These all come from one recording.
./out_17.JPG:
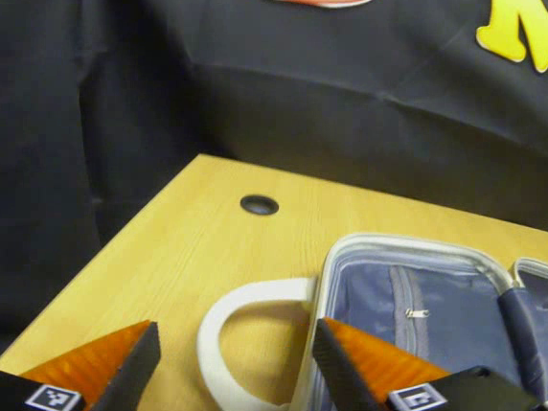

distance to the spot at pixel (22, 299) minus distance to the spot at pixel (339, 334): 29 cm
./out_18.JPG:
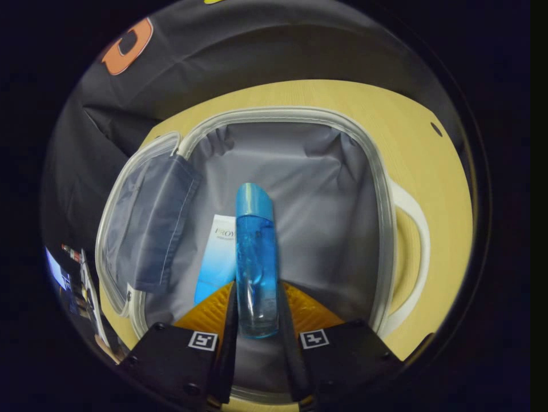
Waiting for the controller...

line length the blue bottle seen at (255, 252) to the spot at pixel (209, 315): 7 cm
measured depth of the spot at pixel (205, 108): 46 cm
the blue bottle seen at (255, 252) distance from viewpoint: 15 cm
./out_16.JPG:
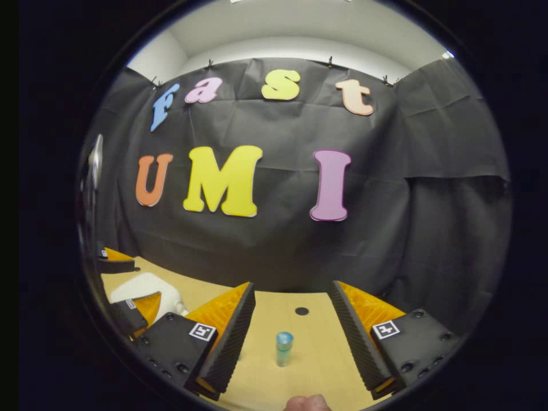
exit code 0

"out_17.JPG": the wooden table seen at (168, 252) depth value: 27 cm
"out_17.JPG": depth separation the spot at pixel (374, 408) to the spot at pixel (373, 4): 27 cm
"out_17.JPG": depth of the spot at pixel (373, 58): 38 cm
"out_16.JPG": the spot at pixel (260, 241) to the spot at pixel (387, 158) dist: 77 cm
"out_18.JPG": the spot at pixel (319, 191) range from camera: 21 cm
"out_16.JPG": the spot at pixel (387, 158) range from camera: 80 cm
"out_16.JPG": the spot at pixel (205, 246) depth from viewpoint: 77 cm
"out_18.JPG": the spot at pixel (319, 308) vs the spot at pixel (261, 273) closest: the spot at pixel (319, 308)
